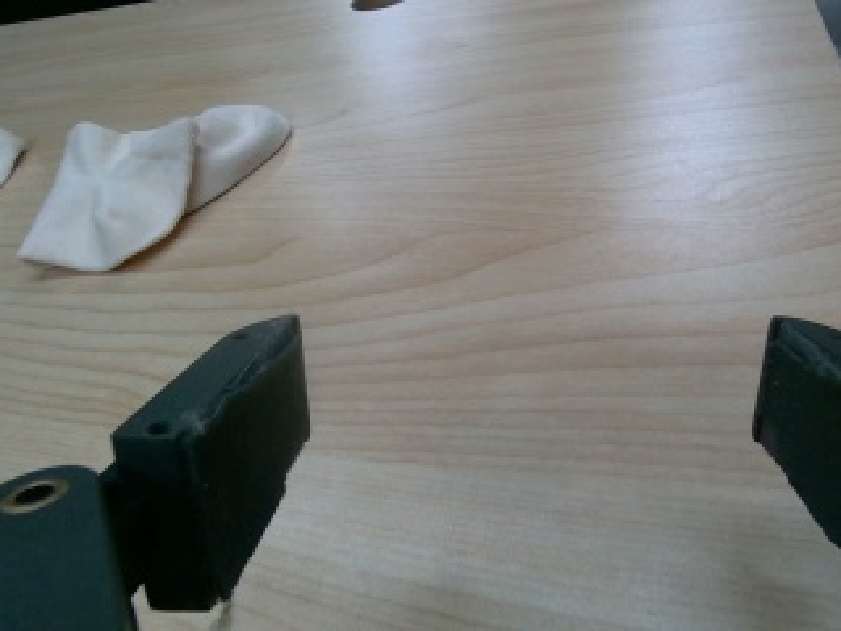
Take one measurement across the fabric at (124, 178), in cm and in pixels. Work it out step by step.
Actual size ~ 10.9 cm
Opposite edges: (20, 256), (222, 106)
Size in pixels = sqrt((222 - 20)**2 + (256 - 106)**2) = 252 px
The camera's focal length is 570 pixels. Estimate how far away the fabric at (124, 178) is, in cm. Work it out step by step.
Depth = focal length * actual size / size in pixels = 570 * 10.9 / 252 = 24.7 cm
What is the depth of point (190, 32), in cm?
42.4
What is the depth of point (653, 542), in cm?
11.6
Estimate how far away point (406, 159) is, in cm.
23.5
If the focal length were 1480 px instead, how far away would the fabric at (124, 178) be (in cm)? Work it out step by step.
Depth = focal length * actual size / size in pixels = 1480 * 10.9 / 252 = 64.0 cm
